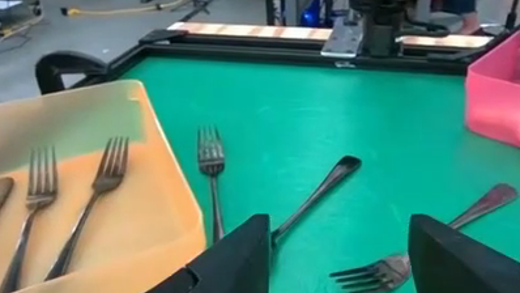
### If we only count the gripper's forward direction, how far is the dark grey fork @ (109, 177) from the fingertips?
Around 26 cm.

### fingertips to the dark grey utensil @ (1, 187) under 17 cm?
No.

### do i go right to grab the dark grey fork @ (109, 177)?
No.

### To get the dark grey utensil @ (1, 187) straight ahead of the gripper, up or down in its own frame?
Down.

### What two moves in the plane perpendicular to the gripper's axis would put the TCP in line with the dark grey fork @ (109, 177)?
Left 19 cm, then down 9 cm.

